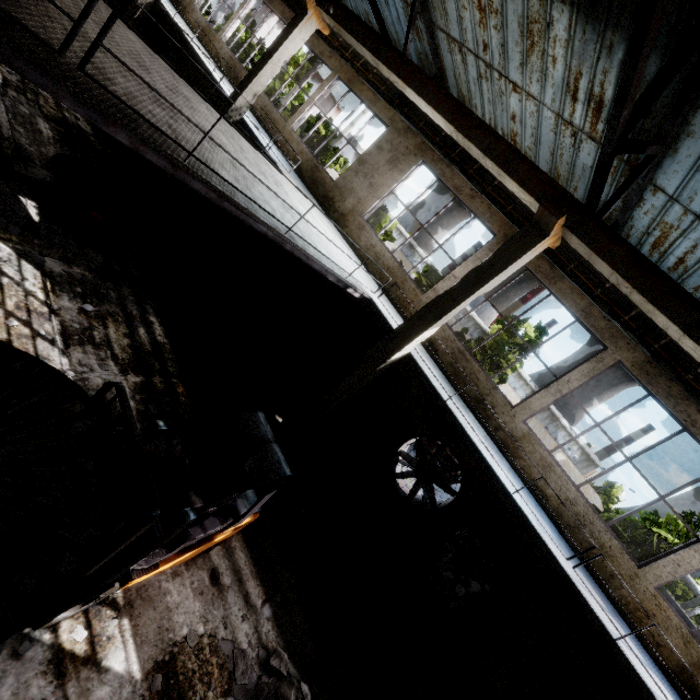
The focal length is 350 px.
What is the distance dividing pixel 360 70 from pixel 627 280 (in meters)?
12.4

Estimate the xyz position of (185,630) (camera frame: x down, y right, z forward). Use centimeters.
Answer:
(379, -222, 473)

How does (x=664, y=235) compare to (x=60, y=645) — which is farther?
(x=664, y=235)

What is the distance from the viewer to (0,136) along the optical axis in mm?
8055

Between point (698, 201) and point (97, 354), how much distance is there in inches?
427

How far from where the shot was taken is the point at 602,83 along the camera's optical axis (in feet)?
19.7

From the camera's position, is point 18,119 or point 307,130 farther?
point 307,130

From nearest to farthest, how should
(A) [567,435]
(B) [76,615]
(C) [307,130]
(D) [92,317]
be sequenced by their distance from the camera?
1. (B) [76,615]
2. (D) [92,317]
3. (C) [307,130]
4. (A) [567,435]

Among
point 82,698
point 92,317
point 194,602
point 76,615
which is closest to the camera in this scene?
point 82,698

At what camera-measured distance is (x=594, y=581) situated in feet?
25.7

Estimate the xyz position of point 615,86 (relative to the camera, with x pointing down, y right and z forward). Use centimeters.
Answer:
(-437, 441, 582)

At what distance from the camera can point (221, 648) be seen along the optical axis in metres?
4.93

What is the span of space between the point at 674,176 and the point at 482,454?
19.4ft

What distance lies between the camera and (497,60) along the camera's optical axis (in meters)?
8.00

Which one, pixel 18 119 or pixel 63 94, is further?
pixel 18 119

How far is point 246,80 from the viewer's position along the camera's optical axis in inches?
439

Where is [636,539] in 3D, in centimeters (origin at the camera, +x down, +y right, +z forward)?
(1102, 1661, 2033)

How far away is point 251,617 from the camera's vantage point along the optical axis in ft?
18.2

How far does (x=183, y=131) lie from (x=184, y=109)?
51.7 inches

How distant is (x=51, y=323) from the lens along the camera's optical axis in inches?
239

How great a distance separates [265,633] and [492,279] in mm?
7311

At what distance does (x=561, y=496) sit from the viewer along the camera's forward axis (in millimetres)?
8359

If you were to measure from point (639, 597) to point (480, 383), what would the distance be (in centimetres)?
551
